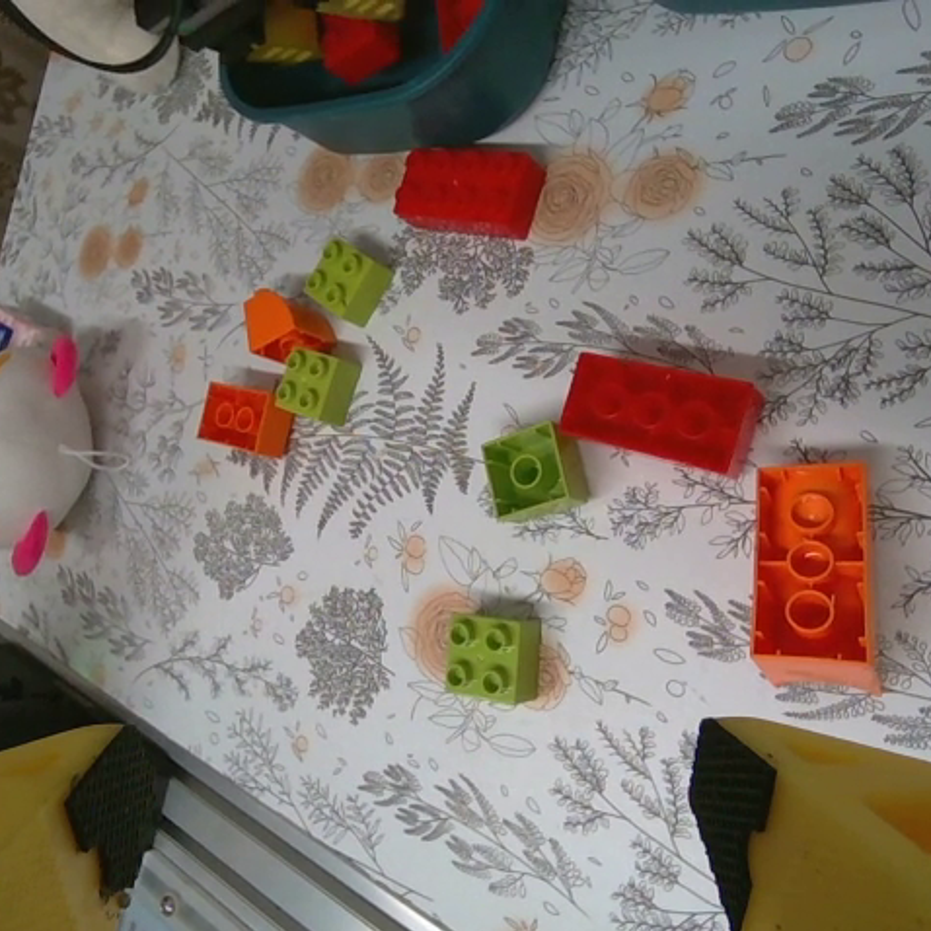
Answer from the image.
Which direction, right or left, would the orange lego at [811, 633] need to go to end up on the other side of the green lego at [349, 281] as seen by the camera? left
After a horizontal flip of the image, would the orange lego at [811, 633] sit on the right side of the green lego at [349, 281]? no
